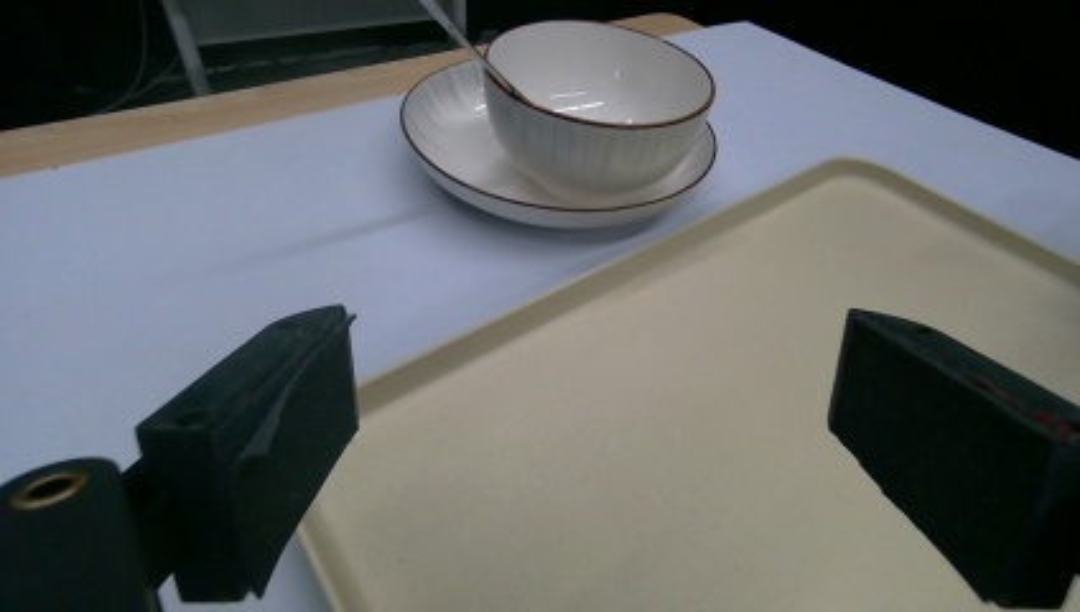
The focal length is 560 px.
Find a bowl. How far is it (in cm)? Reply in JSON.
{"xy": [602, 128], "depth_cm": 23.5}
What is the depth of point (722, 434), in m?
0.213
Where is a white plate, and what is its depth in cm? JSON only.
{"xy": [467, 164], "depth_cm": 32.2}
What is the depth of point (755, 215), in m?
0.312
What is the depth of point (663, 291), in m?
0.265
